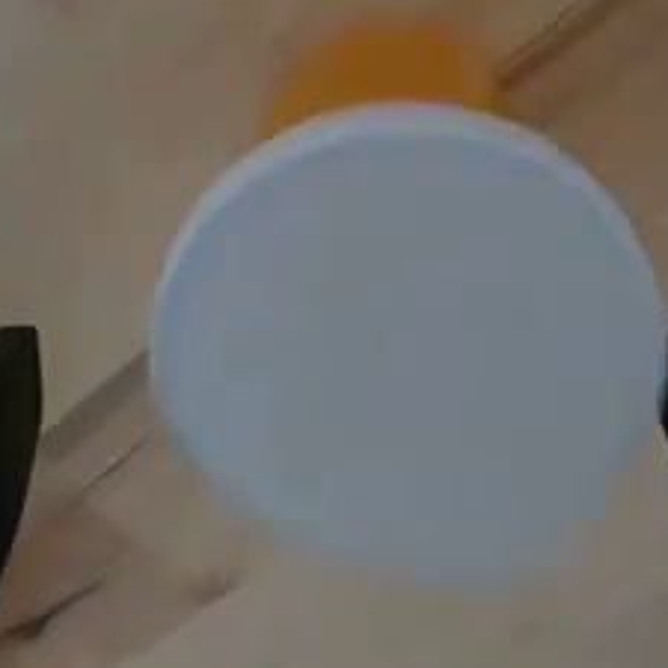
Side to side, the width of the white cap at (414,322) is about 4.5 cm.
